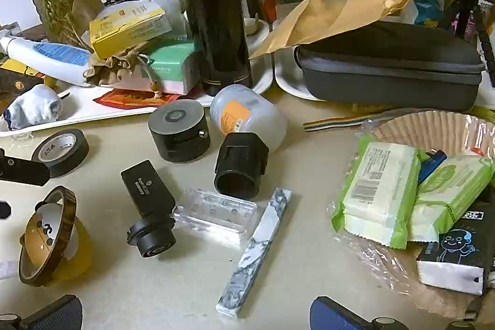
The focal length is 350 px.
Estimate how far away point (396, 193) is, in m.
0.22
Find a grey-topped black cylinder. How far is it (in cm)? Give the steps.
Position in the image: (179, 129)
Endpoints: (153, 140), (207, 123)
Size in pixels = sqrt((207 - 153)**2 + (140 - 123)**2) = 57 px
Physical size ~ 5.7 cm
Distance from the camera = focal length * physical size / size in pixels = 350 * 5.7 / 57 = 35.0 cm
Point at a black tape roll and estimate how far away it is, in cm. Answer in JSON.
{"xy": [62, 151], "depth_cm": 40.1}
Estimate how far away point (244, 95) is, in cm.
31.9
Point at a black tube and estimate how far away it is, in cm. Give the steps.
Position in the image: (240, 166)
Endpoints: (233, 197), (249, 132)
Size in pixels = sqrt((249 - 233)**2 + (197 - 132)**2) = 67 px
Physical size ~ 5.9 cm
Distance from the camera = focal length * physical size / size in pixels = 350 * 5.9 / 67 = 30.8 cm
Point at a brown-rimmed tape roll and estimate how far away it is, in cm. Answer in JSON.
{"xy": [53, 239], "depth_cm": 25.6}
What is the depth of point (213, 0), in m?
0.33
